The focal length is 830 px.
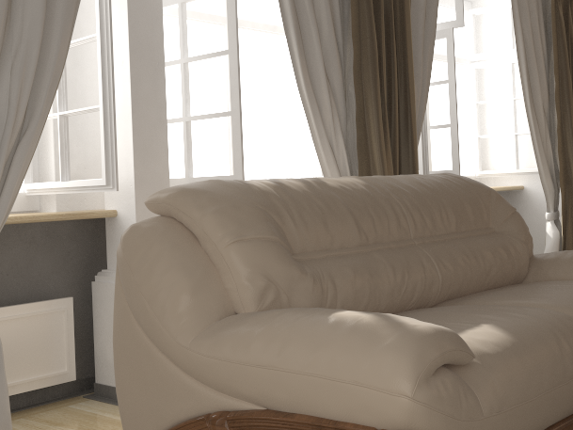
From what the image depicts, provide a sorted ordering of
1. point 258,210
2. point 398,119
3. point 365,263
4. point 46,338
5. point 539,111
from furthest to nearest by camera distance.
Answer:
point 539,111
point 398,119
point 46,338
point 365,263
point 258,210

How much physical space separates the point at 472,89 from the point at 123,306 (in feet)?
16.3

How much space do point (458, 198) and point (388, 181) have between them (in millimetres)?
345

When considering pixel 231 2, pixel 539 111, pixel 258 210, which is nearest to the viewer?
pixel 258 210

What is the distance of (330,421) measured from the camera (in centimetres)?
186

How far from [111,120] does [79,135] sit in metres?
0.63

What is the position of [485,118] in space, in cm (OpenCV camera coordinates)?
(159, -78, 681)

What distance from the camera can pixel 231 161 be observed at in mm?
4583

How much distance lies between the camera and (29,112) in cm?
266

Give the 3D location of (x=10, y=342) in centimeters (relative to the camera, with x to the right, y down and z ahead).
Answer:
(-109, 50, 324)

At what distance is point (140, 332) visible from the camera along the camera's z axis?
7.52 feet

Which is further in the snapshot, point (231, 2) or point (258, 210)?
point (231, 2)

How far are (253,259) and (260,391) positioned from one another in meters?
0.39

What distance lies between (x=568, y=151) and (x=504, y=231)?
8.73 feet

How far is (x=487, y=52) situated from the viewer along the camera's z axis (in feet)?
22.2

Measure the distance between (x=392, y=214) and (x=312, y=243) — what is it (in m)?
0.47

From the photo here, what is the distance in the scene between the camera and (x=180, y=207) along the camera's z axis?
2.35 metres

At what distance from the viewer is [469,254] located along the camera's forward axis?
3.07 m

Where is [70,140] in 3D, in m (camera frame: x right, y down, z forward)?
(-0.95, -0.33, 3.60)

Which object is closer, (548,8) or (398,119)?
(398,119)

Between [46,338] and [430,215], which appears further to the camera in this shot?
[46,338]

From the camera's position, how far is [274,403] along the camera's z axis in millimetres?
1964

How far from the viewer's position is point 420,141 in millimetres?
4879
